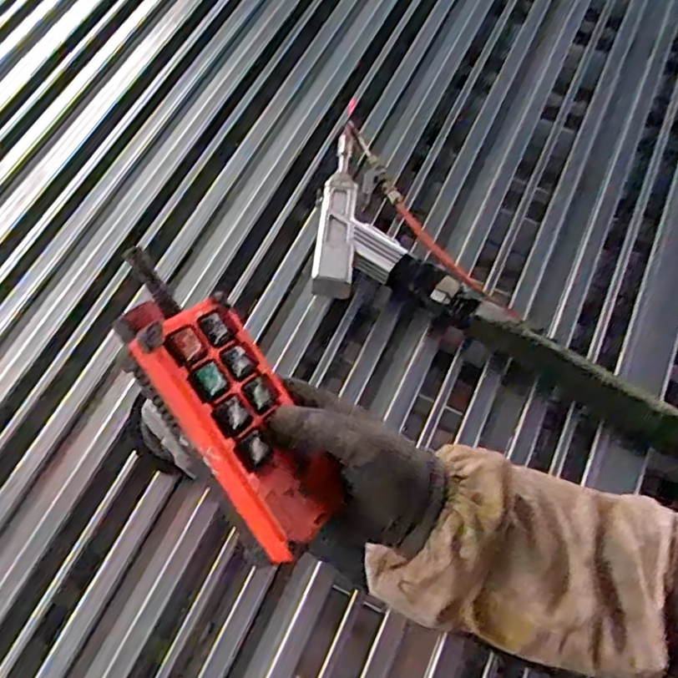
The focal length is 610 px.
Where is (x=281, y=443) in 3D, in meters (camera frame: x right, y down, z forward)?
(-0.035, 0.064, 0.375)

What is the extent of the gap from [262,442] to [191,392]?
2.12 inches

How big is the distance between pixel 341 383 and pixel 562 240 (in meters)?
0.319

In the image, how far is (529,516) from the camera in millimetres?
406

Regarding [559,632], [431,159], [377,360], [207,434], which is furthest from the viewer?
[431,159]

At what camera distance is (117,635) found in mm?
568

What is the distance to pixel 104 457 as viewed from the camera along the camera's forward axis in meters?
0.580

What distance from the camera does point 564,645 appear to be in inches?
15.96

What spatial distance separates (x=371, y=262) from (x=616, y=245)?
33.3cm

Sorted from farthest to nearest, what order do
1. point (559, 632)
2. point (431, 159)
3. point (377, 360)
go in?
point (431, 159) → point (377, 360) → point (559, 632)

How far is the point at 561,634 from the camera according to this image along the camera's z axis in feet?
1.316

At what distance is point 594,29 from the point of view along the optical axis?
62.5cm

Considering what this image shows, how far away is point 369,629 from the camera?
0.565 metres

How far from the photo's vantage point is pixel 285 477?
372 mm

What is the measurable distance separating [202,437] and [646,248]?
0.632 m

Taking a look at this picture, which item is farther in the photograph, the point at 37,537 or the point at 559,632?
the point at 37,537

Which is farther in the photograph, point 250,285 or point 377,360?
point 250,285

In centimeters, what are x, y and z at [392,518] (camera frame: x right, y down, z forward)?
(3.5, 11.6, 39.5)

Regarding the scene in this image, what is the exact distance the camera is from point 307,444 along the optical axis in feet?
1.232

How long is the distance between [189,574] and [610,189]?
0.582 meters

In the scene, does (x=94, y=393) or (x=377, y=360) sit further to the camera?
(x=377, y=360)

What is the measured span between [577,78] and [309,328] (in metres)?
0.471

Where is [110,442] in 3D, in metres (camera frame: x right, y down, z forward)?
(-0.215, 0.097, 0.578)
